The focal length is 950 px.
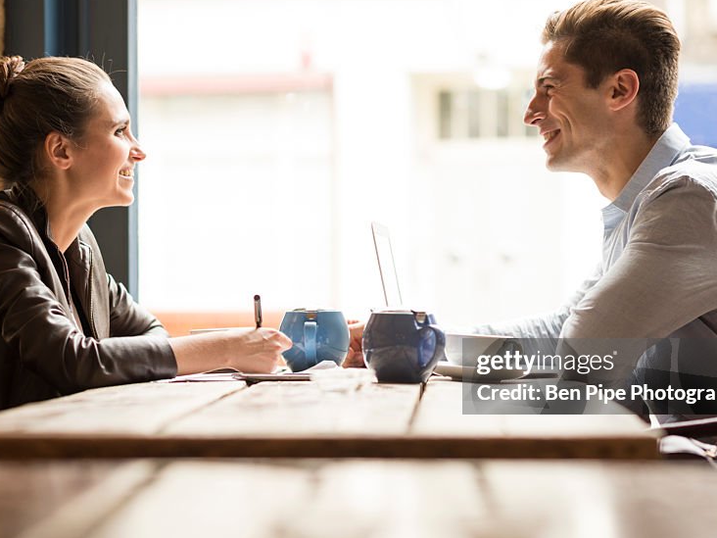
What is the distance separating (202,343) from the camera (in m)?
1.51

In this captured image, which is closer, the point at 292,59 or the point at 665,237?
the point at 665,237

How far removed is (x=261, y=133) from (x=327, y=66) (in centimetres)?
70

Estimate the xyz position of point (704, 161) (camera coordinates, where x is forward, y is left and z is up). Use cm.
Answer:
(171, -63, 19)

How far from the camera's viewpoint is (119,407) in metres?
1.05

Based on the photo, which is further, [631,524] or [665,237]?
[665,237]

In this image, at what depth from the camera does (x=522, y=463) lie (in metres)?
0.80

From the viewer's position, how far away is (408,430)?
0.88 m

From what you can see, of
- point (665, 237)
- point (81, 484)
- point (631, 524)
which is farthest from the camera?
point (665, 237)

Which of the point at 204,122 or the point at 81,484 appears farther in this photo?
the point at 204,122

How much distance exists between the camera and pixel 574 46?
192 cm

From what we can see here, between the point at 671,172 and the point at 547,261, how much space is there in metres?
5.55

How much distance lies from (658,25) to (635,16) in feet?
0.19

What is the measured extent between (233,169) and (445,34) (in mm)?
1822

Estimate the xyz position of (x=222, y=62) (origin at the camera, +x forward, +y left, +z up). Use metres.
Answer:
(6.98, 1.00, 1.52)

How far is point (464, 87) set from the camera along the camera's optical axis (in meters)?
7.13

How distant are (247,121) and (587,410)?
20.0ft

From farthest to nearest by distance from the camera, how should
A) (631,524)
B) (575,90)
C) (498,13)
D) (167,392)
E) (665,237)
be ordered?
(498,13) > (575,90) > (665,237) > (167,392) > (631,524)

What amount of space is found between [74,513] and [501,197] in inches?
261

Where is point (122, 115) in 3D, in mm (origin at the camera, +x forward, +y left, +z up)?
(1947, 483, 316)

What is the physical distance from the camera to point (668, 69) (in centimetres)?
190

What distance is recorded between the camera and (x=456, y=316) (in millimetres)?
7239

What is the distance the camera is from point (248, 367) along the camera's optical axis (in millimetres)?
1520
